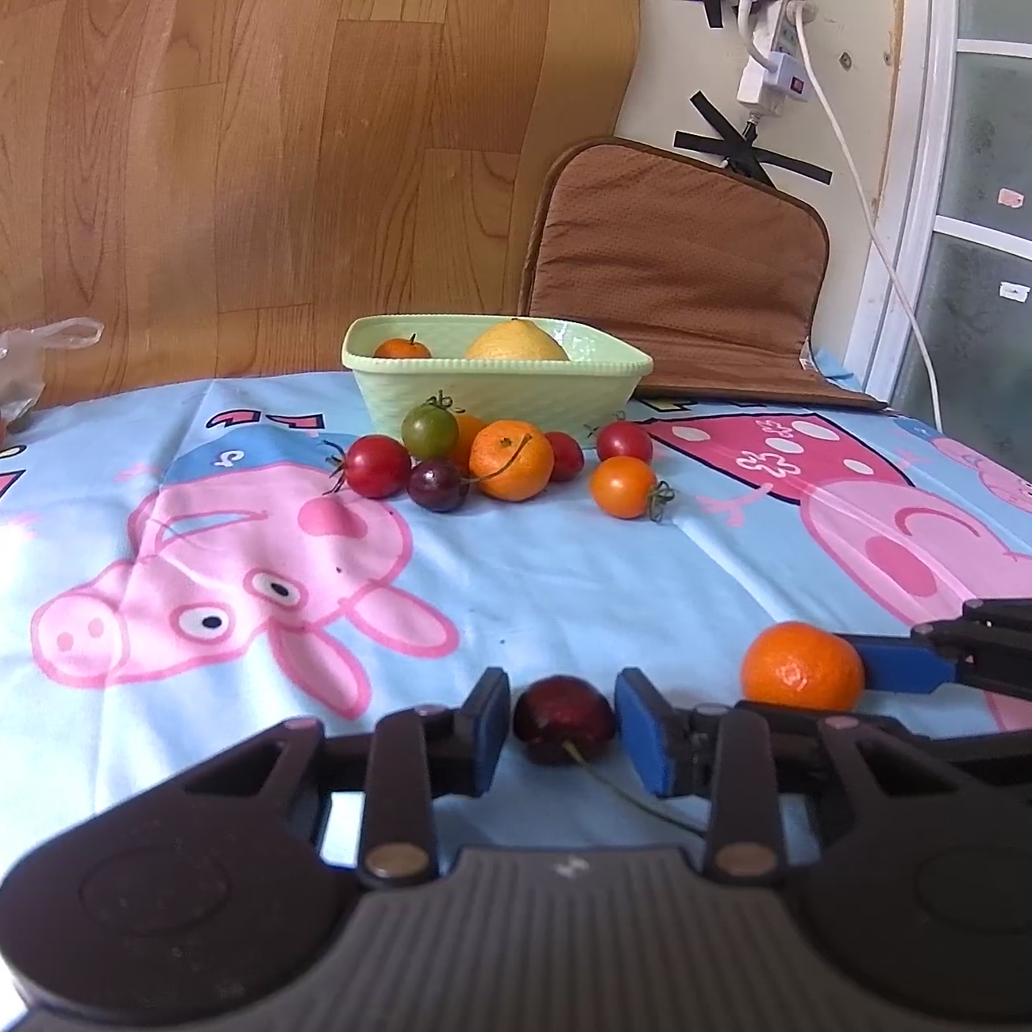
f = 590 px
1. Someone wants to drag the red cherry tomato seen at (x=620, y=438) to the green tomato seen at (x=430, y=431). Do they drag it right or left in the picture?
left
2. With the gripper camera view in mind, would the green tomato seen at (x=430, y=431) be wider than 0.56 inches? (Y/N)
Y
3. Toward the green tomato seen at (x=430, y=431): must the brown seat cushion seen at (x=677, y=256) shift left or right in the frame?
left
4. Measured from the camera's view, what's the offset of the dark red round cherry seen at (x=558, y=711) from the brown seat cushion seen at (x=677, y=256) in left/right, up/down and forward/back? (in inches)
4.3 left, 13.1 down, 15.7 back
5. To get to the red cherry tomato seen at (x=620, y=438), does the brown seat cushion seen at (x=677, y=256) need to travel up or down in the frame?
down
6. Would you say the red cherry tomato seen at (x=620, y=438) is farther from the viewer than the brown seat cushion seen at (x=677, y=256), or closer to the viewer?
closer
